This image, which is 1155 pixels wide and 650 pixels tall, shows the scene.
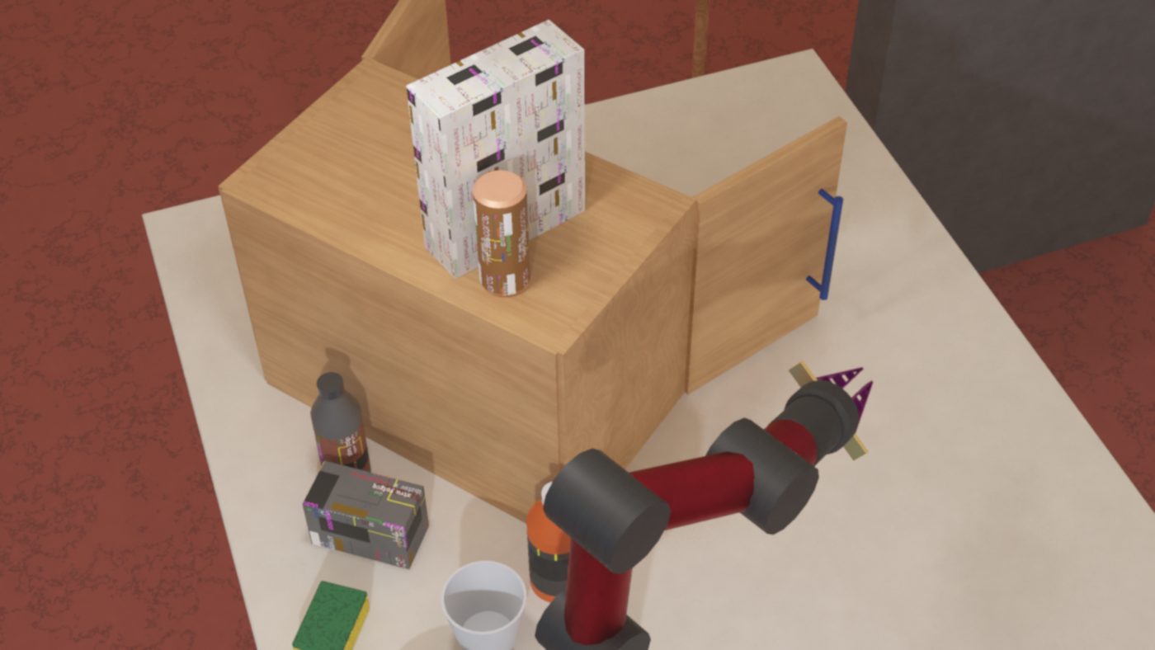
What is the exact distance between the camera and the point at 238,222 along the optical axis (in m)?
1.80

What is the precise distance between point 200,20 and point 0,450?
4.191ft

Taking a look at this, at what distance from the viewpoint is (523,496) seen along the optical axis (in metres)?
1.84

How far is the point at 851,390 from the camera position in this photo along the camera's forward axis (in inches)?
78.99

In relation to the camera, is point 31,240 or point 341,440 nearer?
point 341,440

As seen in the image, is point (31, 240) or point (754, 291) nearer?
point (754, 291)

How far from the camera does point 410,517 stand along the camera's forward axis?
1.79m

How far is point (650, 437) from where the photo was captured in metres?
1.96

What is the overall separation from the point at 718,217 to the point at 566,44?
311 mm

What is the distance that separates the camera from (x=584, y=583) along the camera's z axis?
1467mm

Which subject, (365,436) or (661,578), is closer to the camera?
(661,578)

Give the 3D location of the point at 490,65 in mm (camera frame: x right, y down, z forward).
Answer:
(-85, -252, 1564)

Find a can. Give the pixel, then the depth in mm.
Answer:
(502, 232), 1590 mm

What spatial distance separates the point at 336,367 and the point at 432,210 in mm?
328

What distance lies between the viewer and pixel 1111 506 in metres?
1.89

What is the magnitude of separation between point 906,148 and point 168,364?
56.58 inches

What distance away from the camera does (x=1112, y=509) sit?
1884 millimetres

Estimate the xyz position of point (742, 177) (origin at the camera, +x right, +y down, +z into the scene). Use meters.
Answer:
(0.183, -0.163, 1.779)

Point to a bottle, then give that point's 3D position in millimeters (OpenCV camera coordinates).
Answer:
(339, 425), at (-269, 113, 1819)
